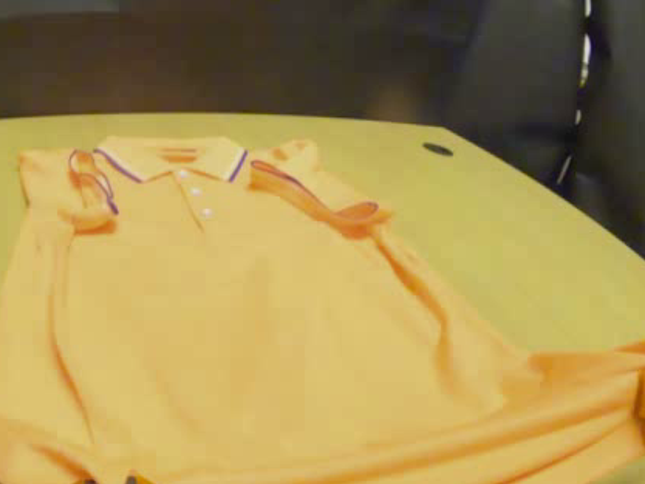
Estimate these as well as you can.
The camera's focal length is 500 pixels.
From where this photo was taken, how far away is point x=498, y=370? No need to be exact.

Around 13 in.

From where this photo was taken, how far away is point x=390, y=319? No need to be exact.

Around 15 in.

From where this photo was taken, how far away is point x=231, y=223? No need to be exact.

Around 18 in.

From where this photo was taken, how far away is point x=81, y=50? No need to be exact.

Around 25 in.

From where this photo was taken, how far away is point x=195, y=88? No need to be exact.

Around 30 in.

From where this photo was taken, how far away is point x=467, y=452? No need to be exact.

Around 10 in.

